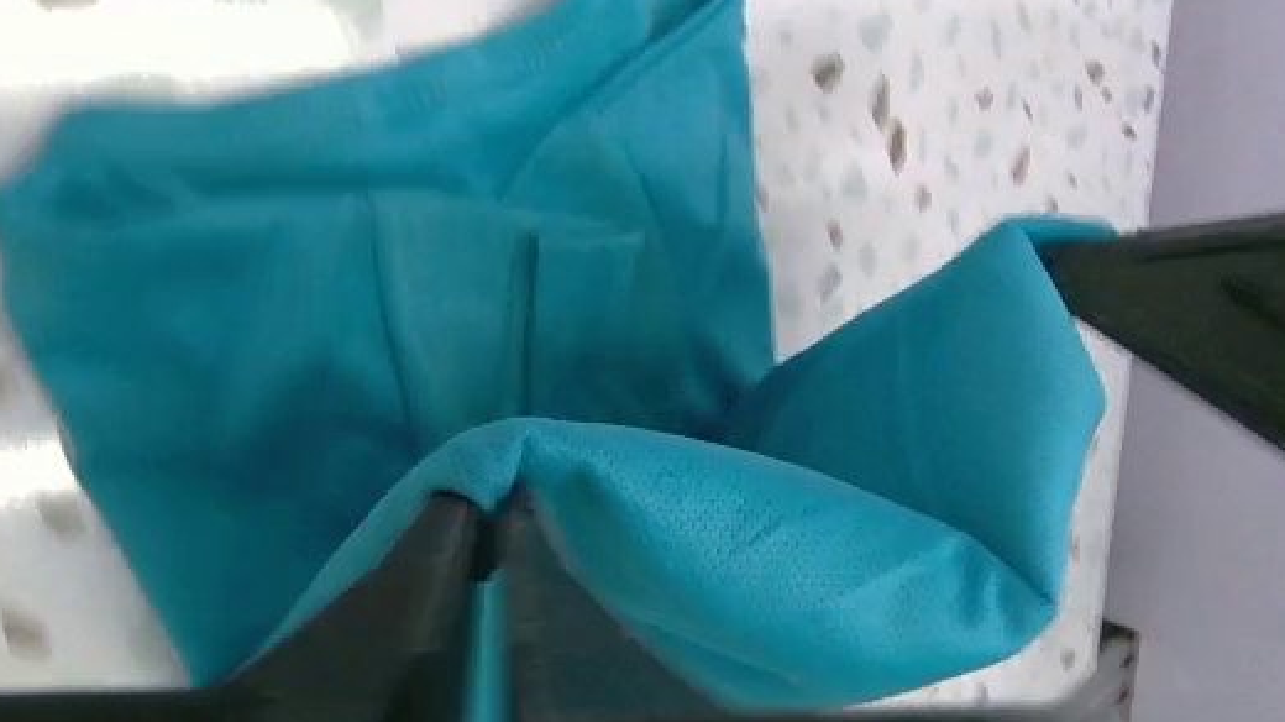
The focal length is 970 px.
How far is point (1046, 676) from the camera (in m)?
0.63
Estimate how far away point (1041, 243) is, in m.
0.23
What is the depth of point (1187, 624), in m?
0.68
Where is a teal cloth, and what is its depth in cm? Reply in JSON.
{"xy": [468, 270], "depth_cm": 27.0}
